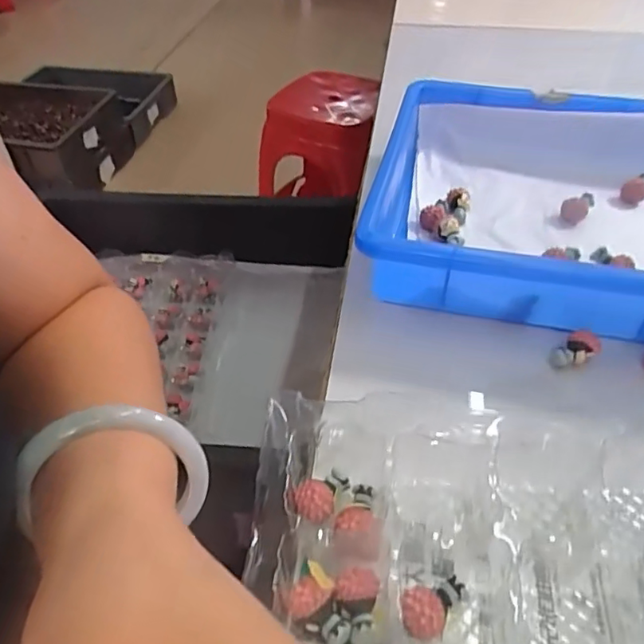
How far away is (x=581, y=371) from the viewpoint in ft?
1.136

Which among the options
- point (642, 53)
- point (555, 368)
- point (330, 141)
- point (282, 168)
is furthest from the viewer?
point (282, 168)

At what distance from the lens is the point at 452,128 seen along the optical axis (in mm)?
500

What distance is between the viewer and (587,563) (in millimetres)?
263

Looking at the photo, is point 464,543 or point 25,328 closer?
point 25,328

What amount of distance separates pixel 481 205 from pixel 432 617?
12.88 inches

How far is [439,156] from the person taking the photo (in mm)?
522

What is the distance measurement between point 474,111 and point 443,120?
0.089ft

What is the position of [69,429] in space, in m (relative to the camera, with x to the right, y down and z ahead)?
(-0.084, 0.036, 0.189)

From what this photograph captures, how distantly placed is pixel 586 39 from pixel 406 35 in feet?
0.787

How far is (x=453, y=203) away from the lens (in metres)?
0.449

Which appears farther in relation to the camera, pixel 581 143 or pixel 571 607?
pixel 581 143

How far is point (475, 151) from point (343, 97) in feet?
3.153

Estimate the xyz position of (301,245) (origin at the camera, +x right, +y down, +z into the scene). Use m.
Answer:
(-0.029, -0.108, 0.794)

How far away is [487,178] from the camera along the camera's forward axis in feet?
1.589

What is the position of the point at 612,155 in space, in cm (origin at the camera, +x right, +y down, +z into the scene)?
(25.0, -14.4, 48.5)

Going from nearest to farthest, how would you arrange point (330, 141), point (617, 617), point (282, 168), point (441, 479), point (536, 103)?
point (617, 617)
point (441, 479)
point (536, 103)
point (330, 141)
point (282, 168)

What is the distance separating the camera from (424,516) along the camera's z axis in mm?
282

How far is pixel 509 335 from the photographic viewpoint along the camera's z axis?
0.371 metres

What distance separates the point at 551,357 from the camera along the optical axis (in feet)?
1.151

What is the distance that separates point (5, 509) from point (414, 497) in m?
0.184

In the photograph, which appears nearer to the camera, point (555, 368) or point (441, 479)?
point (441, 479)

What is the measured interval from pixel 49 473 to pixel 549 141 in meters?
0.467
